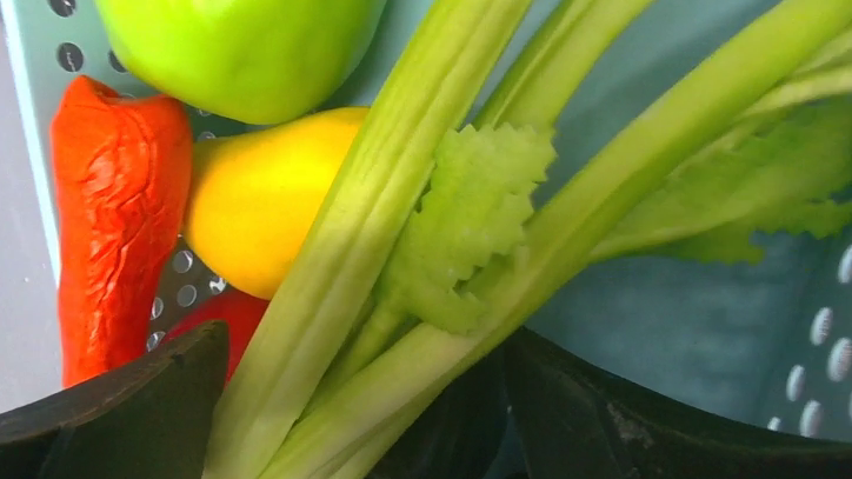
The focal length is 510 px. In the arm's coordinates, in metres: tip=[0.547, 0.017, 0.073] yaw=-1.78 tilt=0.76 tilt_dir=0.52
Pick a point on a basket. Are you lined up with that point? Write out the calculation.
Basket: pixel (750, 339)
Spot straight below the gripper: (364, 333)
Error right in the image ≈ 0.095 m
Error up in the image ≈ 0.003 m
Image right, in the arm's axes = (cos(yaw), sin(yaw)) = (cos(-1.78), sin(-1.78)) = (-0.208, -0.978)
Image up, in the arm's axes = (-sin(yaw), cos(yaw)) = (0.978, -0.208)
Move = error right · image right + error up · image up = 0.095 · (-0.208, -0.978) + 0.003 · (0.978, -0.208) = (-0.017, -0.094) m
Target = tip + move = (0.547, 0.017) + (-0.017, -0.094) = (0.530, -0.077) m
Length of the move = √((-0.017)² + (-0.094)²) = 0.096 m
Lined up (within 0.02 m)? 0.096 ≥ 0.02, so no
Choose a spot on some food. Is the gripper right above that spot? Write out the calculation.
Food: pixel (119, 138)
Spot straight below the gripper: (364, 333)
Error right in the image ≈ -0.061 m
Error up in the image ≈ 0.055 m
Image right, in the arm's axes = (cos(yaw), sin(yaw)) = (cos(-1.78), sin(-1.78)) = (-0.208, -0.978)
Image up, in the arm's axes = (-sin(yaw), cos(yaw)) = (0.978, -0.208)
Move = error right · image right + error up · image up = -0.061 · (-0.208, -0.978) + 0.055 · (0.978, -0.208) = (0.066, 0.048) m
Target = tip + move = (0.547, 0.017) + (0.066, 0.048) = (0.613, 0.065) m
Length of the move = √(0.066² + 0.048²) = 0.082 m
Lined up (within 0.02 m)? 0.082 ≥ 0.02, so no
